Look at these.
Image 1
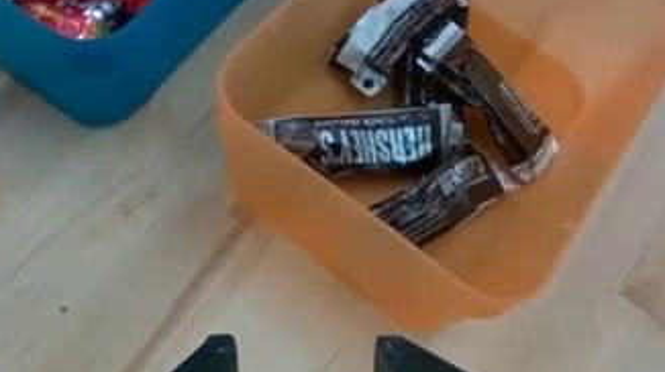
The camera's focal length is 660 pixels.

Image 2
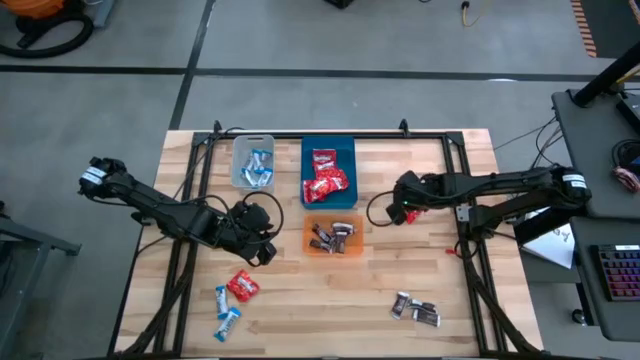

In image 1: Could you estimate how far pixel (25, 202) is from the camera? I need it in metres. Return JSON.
{"answer_m": 0.250}
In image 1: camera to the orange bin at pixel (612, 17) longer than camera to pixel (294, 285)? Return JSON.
{"answer": true}
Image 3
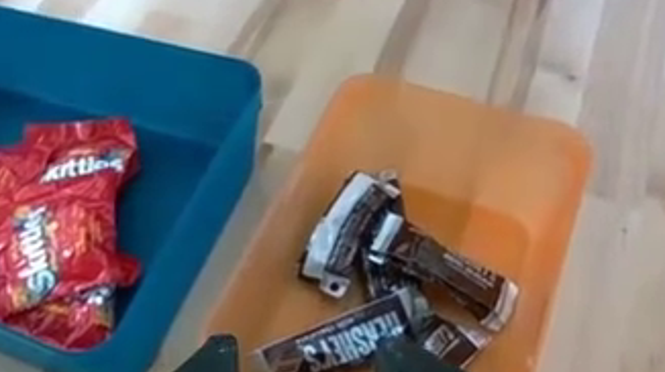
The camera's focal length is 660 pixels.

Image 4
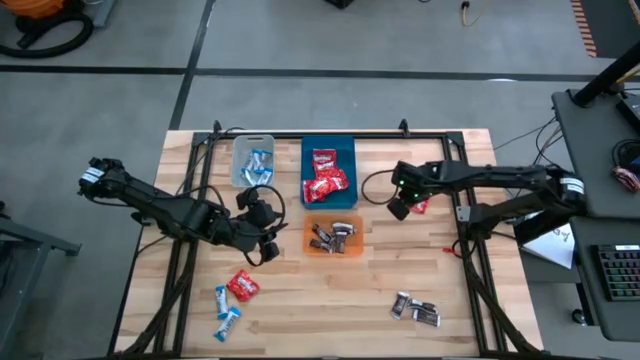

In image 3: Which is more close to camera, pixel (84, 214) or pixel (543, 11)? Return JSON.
{"answer": "pixel (84, 214)"}
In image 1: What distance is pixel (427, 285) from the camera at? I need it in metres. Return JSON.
{"answer_m": 0.216}
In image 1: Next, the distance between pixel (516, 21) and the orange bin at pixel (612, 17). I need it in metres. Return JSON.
{"answer_m": 0.045}
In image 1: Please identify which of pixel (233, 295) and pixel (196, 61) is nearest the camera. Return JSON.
{"answer": "pixel (233, 295)"}
